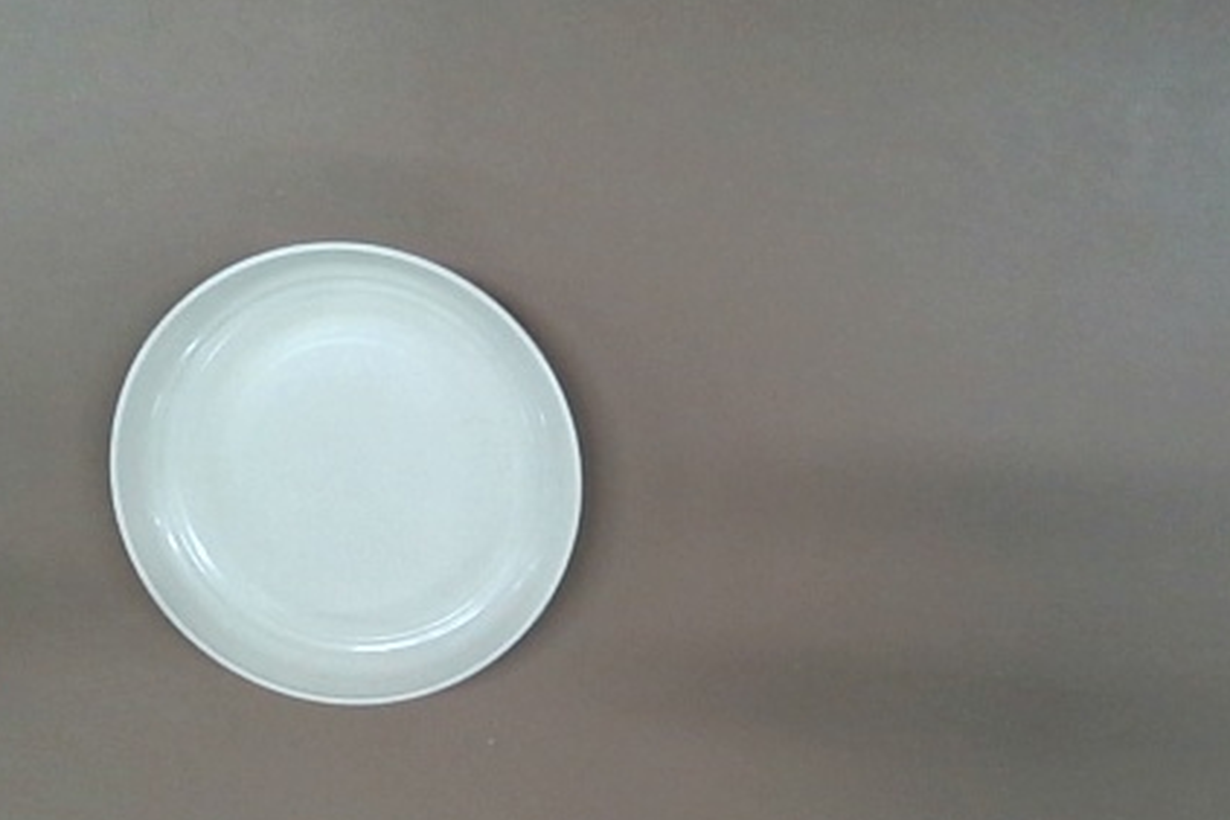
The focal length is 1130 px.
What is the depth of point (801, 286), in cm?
46.8
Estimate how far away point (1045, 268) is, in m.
0.463
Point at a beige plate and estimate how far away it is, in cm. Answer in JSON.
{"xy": [347, 472], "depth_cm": 48.9}
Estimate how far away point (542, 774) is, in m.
0.531
